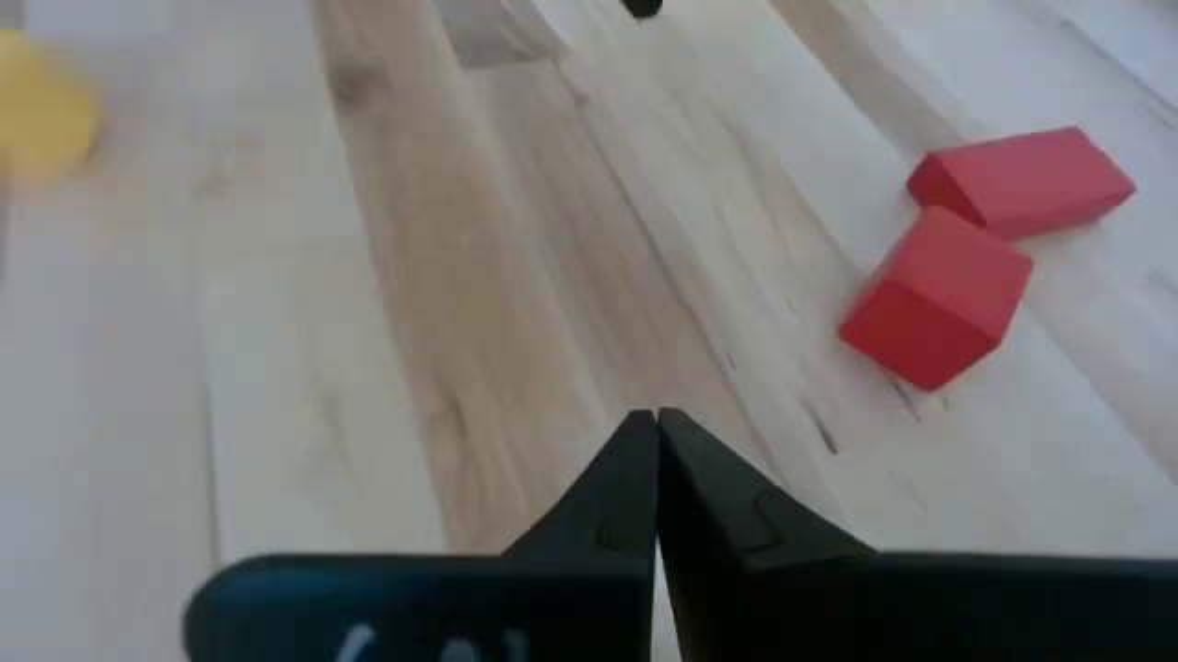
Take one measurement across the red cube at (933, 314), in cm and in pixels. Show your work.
True span ≈ 4.2 cm
Edges: (891, 373), (991, 234)
Span in the image = √((991 − 891)² + (373 − 234)²) = 171 px
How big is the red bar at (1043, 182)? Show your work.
True span ≈ 6.2 cm
Edges: (918, 204), (1121, 169)
Span in the image = √((1121 − 918)² + (204 − 169)²) = 206 px
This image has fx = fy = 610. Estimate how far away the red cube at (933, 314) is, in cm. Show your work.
Depth = focal length × true span / span in the image = 610 × 4.2 / 171 = 15.0 cm
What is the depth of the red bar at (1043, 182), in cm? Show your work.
Depth = focal length × true span / span in the image = 610 × 6.2 / 206 = 18.4 cm
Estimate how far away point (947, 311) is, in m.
0.138
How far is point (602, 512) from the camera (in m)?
0.068
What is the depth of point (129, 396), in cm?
14.1
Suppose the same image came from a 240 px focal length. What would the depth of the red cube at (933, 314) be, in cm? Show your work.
Depth = focal length × true span / span in the image = 240 × 4.2 / 171 = 5.9 cm
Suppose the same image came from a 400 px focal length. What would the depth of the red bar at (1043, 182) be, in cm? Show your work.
Depth = focal length × true span / span in the image = 400 × 6.2 / 206 = 12.0 cm
